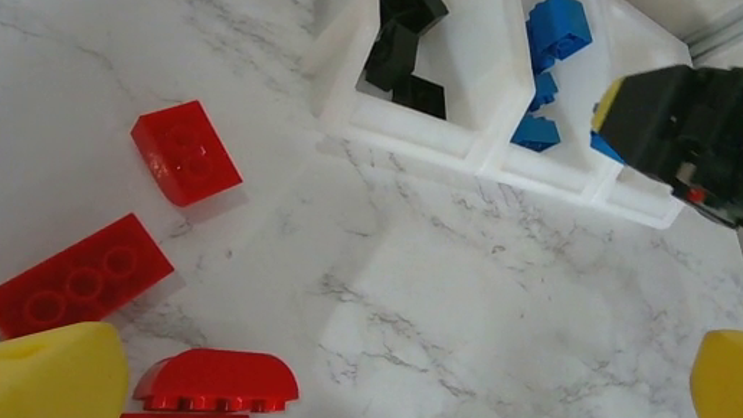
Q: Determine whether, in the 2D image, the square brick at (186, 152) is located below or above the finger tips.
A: The square brick at (186, 152) appears above the finger tips in the 2D image.
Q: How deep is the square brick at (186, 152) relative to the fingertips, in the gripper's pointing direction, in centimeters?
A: 17.3 centimeters along the approach axis.
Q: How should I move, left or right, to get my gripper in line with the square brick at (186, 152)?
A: Left, that's it.
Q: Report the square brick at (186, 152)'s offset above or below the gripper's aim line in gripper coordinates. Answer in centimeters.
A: You'd move 4.9 centimeters down.
